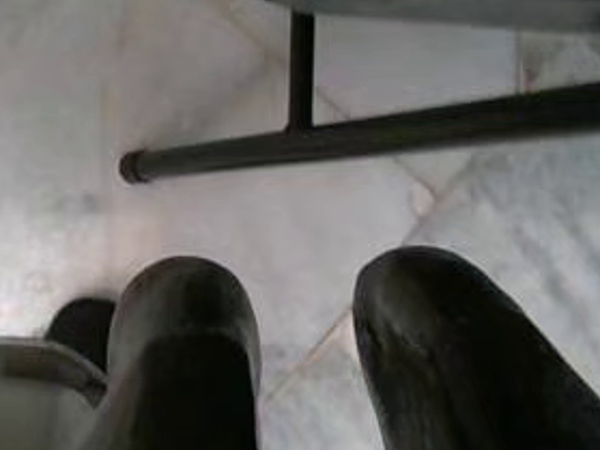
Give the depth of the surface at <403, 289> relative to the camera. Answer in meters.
0.091
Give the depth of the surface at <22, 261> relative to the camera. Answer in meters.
0.607
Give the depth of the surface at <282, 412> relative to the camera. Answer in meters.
0.640
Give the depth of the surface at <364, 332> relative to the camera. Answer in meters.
0.103
